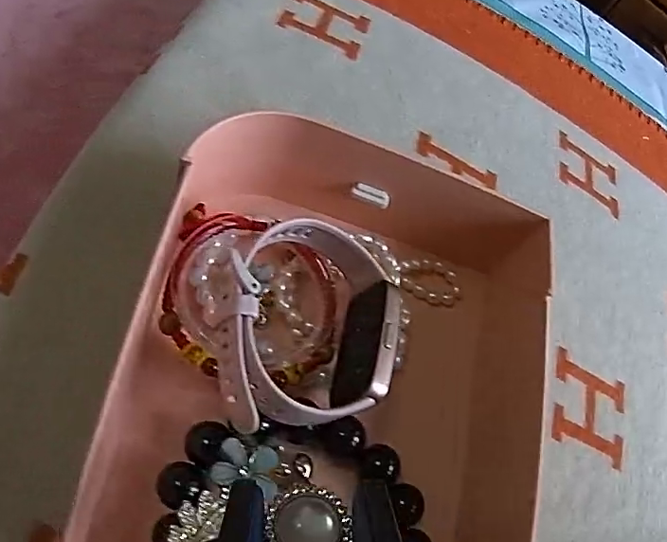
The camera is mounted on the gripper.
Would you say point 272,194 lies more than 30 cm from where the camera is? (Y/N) N.
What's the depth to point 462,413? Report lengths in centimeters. 21 cm.
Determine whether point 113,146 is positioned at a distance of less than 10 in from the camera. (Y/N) Y.
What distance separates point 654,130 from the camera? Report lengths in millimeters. It's roughly 384 mm from the lens.
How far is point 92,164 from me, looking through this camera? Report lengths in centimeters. Its depth is about 21 cm.
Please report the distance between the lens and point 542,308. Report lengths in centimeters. Its depth is about 19 cm.
